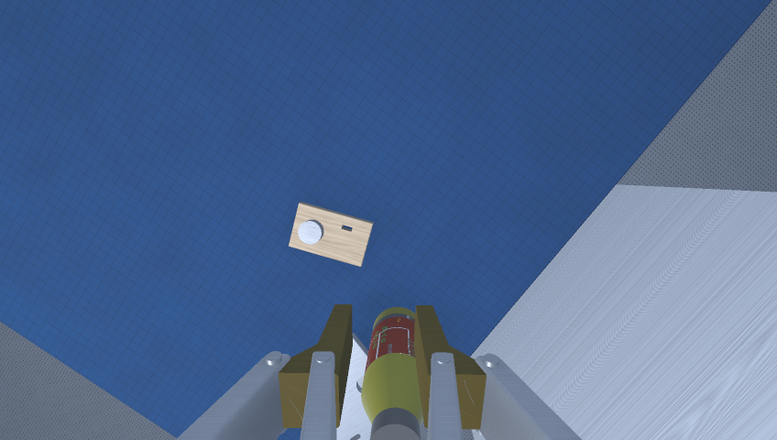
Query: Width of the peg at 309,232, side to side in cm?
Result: 2.1
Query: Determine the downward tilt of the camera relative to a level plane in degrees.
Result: 82
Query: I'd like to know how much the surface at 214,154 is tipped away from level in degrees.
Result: 0
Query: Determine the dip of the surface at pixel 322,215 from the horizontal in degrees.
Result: 3
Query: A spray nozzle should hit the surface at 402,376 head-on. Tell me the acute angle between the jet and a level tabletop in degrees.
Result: 23
